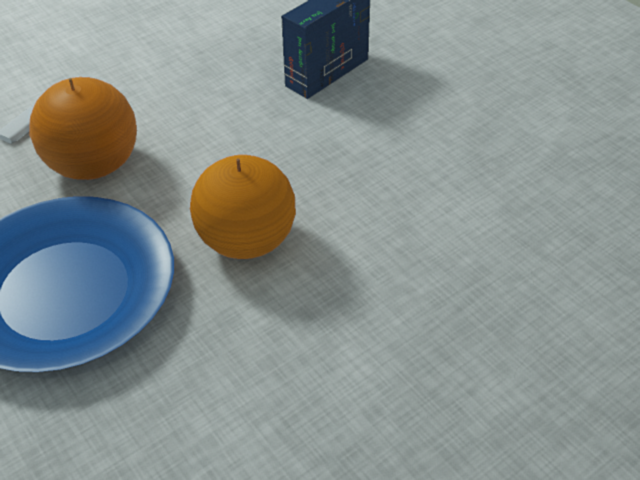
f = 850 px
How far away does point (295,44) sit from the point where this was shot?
About 72.0 cm.
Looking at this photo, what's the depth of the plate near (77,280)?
About 60.7 cm.
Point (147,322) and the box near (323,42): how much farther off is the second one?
About 16.3 cm.
